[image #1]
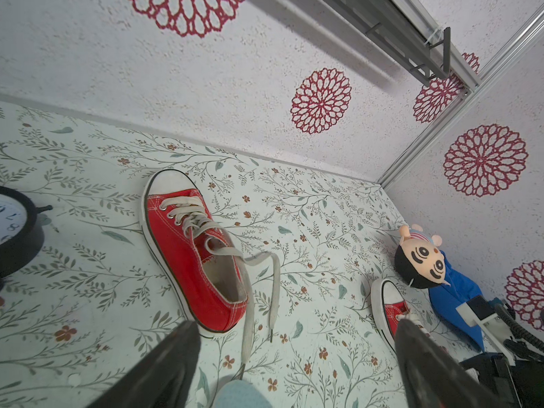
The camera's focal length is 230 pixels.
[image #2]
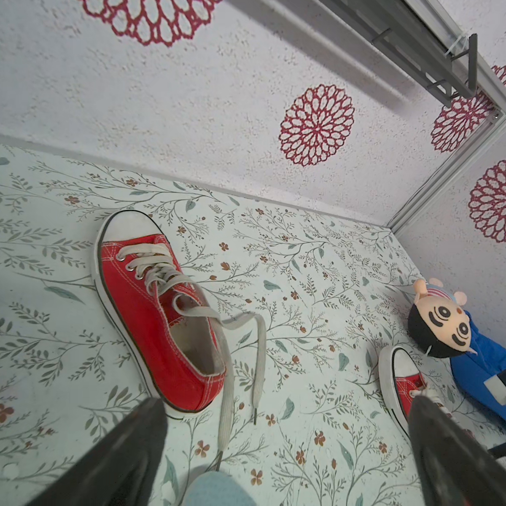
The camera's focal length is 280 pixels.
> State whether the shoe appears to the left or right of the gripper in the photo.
right
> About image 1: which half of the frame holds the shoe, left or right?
right
